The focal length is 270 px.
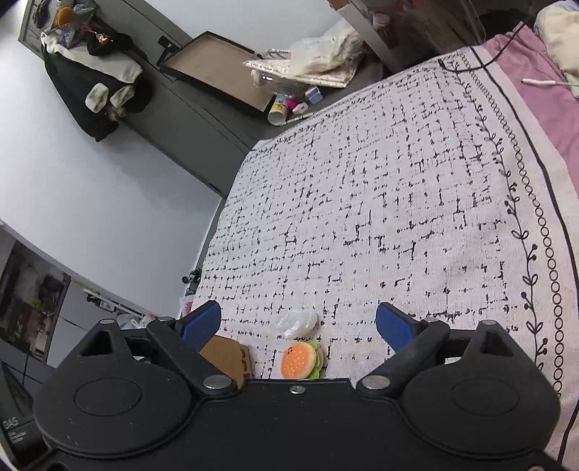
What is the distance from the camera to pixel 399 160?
35.7 centimetres

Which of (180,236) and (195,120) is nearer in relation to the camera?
(195,120)

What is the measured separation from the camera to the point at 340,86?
645mm

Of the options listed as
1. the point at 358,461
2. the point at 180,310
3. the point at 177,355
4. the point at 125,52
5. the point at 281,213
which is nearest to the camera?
the point at 358,461

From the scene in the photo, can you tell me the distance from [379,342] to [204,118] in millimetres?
1346

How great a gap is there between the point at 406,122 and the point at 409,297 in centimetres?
28.6

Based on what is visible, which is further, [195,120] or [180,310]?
[180,310]

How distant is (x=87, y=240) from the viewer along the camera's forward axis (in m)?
1.059

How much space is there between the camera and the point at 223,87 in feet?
2.445

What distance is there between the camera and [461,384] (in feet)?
0.158

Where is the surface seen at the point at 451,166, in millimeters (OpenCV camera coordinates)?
(187, -88, 283)

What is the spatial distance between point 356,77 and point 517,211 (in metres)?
0.614

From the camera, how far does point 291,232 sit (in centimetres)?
44.0

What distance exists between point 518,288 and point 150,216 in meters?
1.579

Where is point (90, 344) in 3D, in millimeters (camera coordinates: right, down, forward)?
(-68, 34, 64)

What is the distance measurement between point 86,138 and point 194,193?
786mm

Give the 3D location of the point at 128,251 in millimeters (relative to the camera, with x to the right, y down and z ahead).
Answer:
(-894, 66, 1232)

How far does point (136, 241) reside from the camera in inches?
50.49

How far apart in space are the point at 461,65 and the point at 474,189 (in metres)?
0.302

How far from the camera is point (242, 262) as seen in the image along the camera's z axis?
1.680ft

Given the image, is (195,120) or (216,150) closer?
(195,120)

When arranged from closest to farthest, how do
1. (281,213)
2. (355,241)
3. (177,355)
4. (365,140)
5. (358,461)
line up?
(358,461) < (177,355) < (355,241) < (365,140) < (281,213)

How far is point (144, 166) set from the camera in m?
1.371
